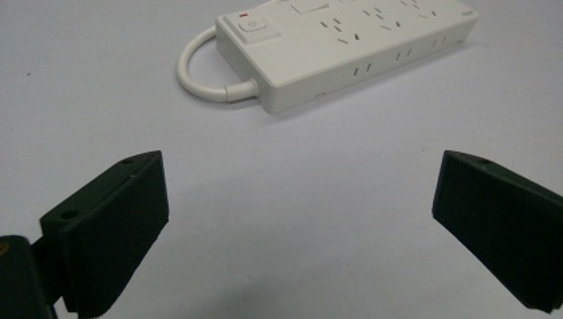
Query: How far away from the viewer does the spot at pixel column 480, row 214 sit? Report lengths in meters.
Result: 0.078
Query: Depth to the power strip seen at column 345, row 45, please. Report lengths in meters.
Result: 0.205
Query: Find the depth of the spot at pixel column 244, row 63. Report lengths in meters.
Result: 0.194
